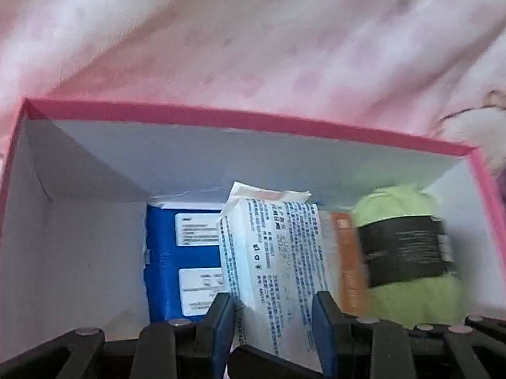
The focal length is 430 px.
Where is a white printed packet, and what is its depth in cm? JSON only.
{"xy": [270, 232], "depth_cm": 16.3}
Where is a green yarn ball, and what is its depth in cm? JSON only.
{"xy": [431, 299], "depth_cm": 24.9}
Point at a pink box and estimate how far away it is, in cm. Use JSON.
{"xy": [84, 165], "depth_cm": 22.5}
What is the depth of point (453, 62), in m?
0.249
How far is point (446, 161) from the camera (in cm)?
28.0
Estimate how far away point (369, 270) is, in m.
0.266
